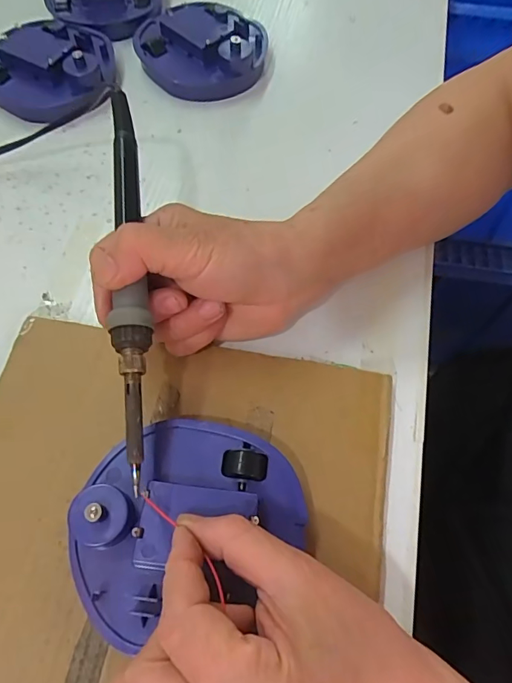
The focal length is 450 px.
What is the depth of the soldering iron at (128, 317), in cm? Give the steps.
Edges: (131, 117), (128, 465)
True size across the view: about 17.5 cm
Size in the image = sqrt((131 - 128)^2 + (465 - 117)^2) = 348 px
Depth = focal length * true size / size in the image = 450 * 17.5 / 348 = 22.6 cm
